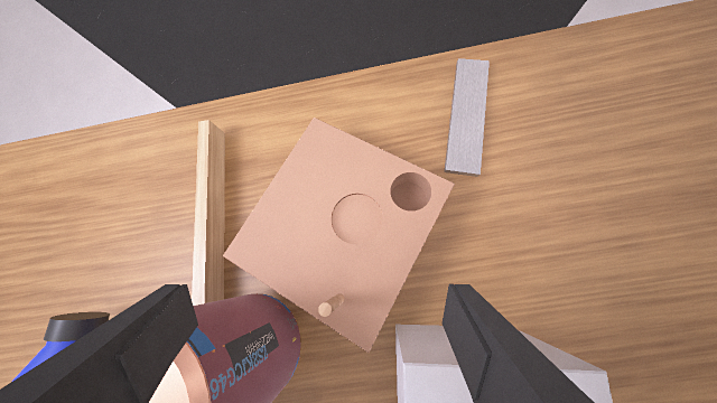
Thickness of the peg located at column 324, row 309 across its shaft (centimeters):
0.7
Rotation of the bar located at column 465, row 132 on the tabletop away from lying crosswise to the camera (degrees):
79
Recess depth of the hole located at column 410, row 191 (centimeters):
2.3
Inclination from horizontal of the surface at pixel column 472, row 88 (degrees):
0
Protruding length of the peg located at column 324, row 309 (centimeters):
4.3
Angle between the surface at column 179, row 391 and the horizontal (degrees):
0
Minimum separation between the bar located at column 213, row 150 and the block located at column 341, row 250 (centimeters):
1.8
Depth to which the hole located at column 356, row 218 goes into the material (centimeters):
0.3
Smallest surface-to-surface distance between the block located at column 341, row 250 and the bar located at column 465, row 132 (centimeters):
1.8
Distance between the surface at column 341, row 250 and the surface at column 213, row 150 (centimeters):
14.7
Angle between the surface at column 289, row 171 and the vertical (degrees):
90
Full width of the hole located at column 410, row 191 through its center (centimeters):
2.9
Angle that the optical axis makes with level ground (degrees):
75
